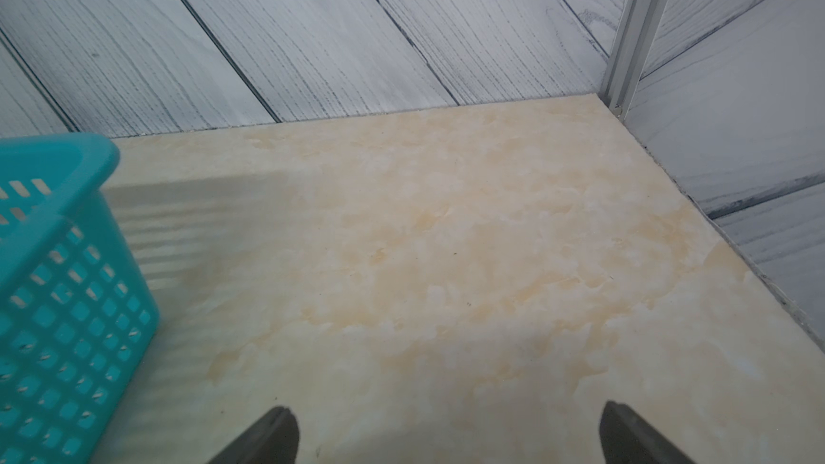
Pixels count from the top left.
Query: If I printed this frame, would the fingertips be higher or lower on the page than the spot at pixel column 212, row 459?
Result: higher
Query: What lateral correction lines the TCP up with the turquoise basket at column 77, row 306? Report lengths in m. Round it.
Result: 0.17 m to the left
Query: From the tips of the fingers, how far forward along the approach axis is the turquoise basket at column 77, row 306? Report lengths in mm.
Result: around 51 mm
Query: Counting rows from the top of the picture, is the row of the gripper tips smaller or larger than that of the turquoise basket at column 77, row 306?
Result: larger
